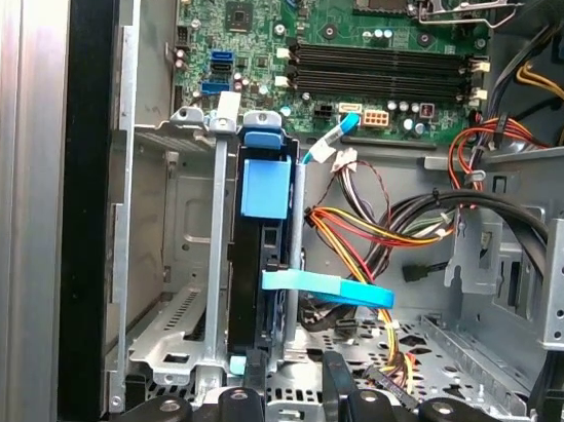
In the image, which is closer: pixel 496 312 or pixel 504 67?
pixel 496 312

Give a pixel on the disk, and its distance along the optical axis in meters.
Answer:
(253, 257), 0.194 meters

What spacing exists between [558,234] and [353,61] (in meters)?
0.198

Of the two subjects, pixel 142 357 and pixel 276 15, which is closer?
pixel 142 357

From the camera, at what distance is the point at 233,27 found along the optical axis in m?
0.321

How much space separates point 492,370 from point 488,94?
0.696ft

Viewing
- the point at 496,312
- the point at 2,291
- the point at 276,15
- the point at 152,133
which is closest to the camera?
the point at 152,133

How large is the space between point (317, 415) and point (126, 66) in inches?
6.95

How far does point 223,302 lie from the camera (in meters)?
0.199

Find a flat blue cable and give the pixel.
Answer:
(341,292)

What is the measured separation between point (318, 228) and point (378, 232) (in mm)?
44

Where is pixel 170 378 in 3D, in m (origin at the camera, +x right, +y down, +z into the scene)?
(-0.054, 0.080, 0.191)

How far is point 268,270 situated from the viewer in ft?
0.627

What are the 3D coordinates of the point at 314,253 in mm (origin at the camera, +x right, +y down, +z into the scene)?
(28, 36, 350)

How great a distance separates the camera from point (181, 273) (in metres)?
0.345

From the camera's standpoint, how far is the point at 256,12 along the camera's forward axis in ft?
1.054

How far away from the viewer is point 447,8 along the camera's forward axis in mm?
324

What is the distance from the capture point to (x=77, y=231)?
17.0cm

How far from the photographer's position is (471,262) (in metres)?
0.294
